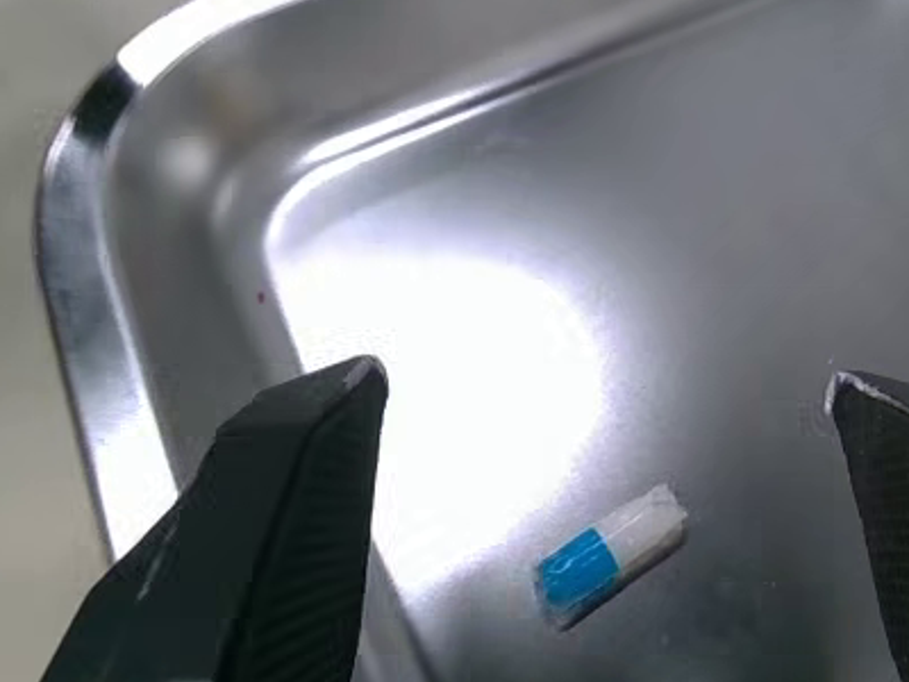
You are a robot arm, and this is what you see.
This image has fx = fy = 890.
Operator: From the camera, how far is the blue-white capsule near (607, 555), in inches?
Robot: Approximately 5.2 in.
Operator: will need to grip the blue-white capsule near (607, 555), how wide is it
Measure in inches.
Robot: Approximately 0.4 in.
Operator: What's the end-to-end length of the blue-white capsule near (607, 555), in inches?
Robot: Approximately 1.0 in.
